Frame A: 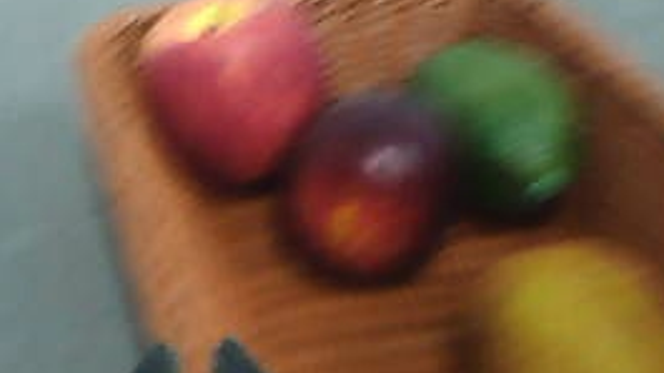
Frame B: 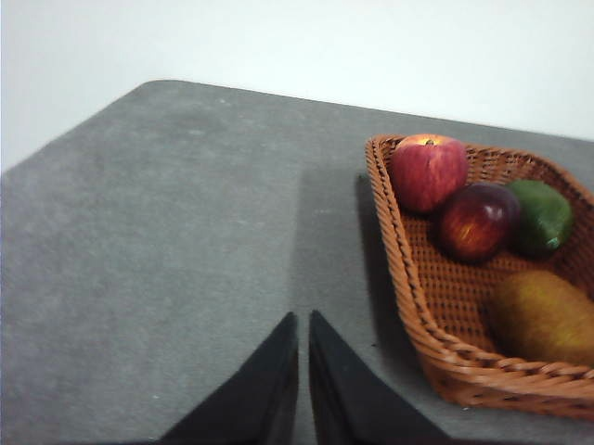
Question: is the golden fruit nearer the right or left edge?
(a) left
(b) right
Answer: (b) right

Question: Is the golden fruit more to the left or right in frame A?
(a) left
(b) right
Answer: (b) right

